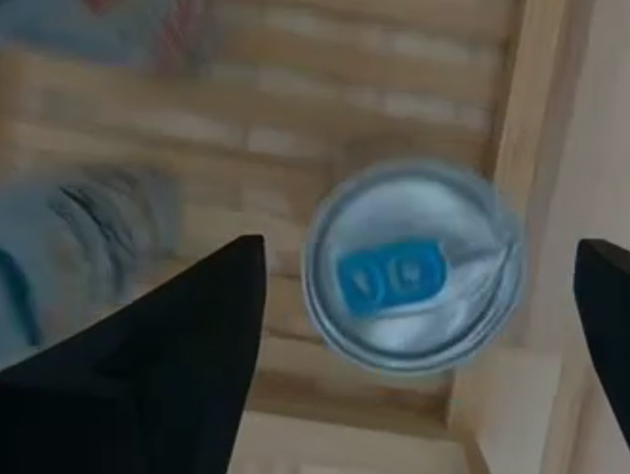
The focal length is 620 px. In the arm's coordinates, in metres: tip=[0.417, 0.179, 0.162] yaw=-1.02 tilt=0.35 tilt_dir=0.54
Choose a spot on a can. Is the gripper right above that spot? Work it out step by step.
Can: pixel (417, 236)
Going straight down, the gripper lands at: (425, 248)
Offset right in the image: about -0.002 m
Offset up in the image: about 0.002 m
Image right, in the arm's axes = (cos(yaw), sin(yaw)) = (cos(-1.02), sin(-1.02)) = (0.523, -0.852)
Image up, in the arm's axes = (-sin(yaw), cos(yaw)) = (0.852, 0.523)
Move = offset right * image right + offset up * image up = -0.002 * (0.523, -0.852) + 0.002 * (0.852, 0.523) = (0.001, 0.003) m
Target = tip + move = (0.417, 0.179) + (0.001, 0.003) = (0.418, 0.182) m
Distance to move = sqrt(0.001^2 + 0.003^2) = 0.003 m
Lined up (within 0.02 m)? 0.003 < 0.02, so yes
